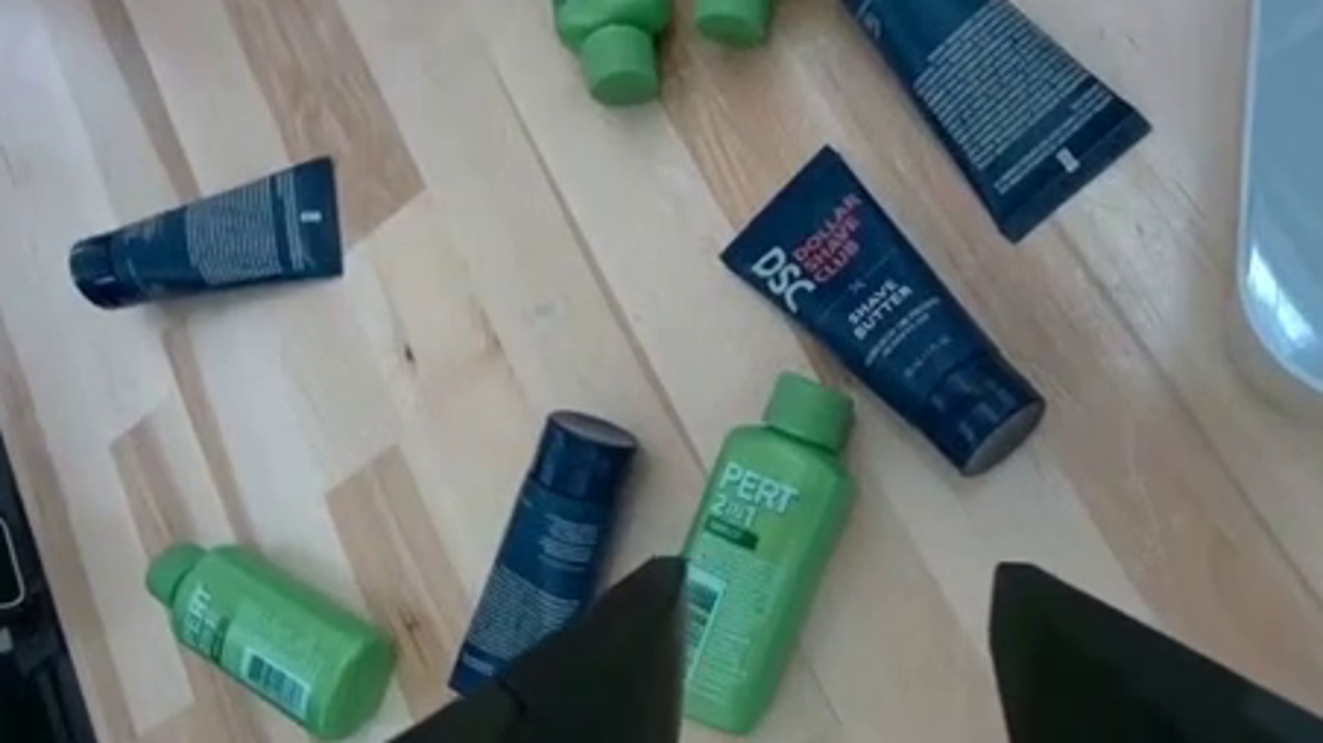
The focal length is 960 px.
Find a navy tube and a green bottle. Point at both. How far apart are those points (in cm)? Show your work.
Navy tube: at (882, 349), depth ≈ 25.0 cm
Green bottle: at (756, 557), depth ≈ 25.6 cm
Difference in the image plane ≈ 6.4 cm
Depth difference = 25.6 − 25.0 = 0.6 cm
Distance = √(difference in the image plane² + depth difference²) = √(6.4² + 0.6²) = 6.4 cm
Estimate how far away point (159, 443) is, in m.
0.374
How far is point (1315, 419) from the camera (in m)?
0.235
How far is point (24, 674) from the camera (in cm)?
38.4
